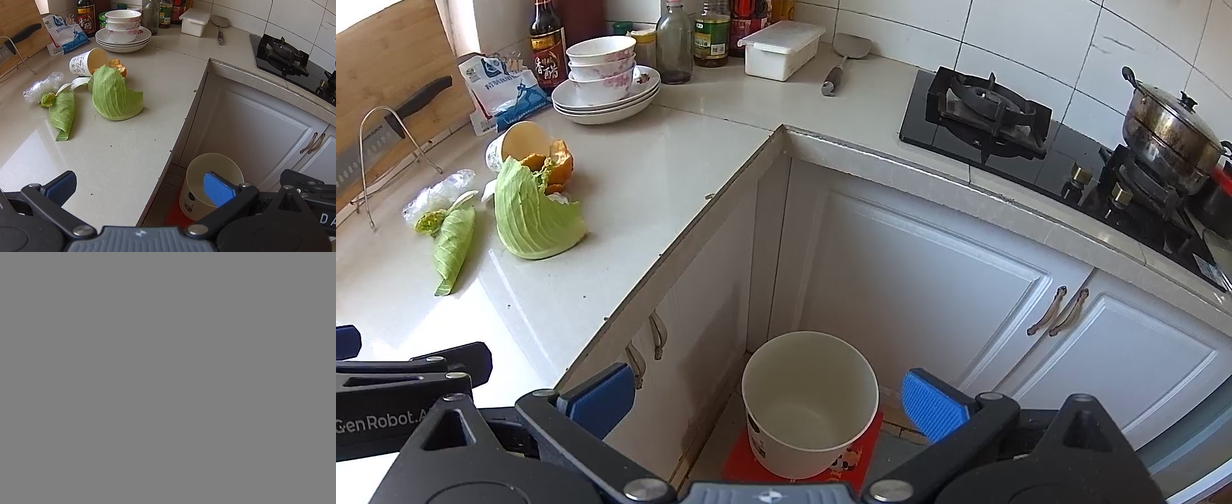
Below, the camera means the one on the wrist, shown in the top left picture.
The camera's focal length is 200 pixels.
depth at the rolled cabbage leaf @ (63, 114) = 0.348 m
approx. length of the large cabbage leaf @ (114, 93) = 0.114 m
the large cabbage leaf @ (114, 93) physical width = 0.076 m
viewer distance to the pale counter @ (116, 149) = 0.334 m
